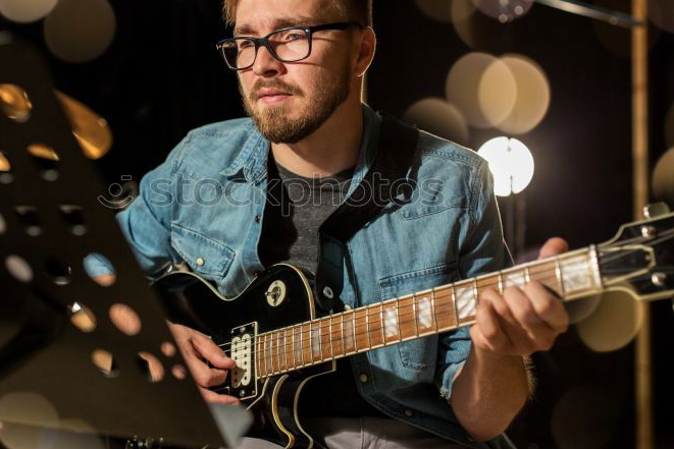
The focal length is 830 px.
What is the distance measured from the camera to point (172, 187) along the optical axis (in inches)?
73.4

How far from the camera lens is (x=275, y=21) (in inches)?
67.9

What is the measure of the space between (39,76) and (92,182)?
126 mm

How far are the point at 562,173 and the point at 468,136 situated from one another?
17.7 inches

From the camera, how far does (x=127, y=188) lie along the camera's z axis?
345 cm

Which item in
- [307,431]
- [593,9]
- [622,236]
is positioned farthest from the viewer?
[593,9]

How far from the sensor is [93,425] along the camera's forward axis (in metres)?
1.04

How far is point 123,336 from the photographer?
949 millimetres

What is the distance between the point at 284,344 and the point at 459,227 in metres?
0.42

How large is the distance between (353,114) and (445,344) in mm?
527

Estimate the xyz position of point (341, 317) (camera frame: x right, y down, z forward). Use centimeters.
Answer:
(1, 16, 150)

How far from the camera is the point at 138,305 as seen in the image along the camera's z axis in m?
0.92

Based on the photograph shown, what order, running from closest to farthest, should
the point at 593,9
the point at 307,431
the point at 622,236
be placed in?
the point at 622,236 < the point at 307,431 < the point at 593,9

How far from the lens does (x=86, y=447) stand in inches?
125

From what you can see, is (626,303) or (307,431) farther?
(626,303)

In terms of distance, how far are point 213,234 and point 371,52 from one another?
550mm

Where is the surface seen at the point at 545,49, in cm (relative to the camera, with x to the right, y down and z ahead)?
(96, -81, 392)

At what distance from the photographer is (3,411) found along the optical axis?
3.64ft

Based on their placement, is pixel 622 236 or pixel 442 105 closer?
pixel 622 236

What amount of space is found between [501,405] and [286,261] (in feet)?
1.64

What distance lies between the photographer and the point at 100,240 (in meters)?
0.89

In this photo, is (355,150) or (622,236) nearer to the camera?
(622,236)

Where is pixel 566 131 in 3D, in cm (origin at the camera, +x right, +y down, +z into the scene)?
(103, -42, 385)
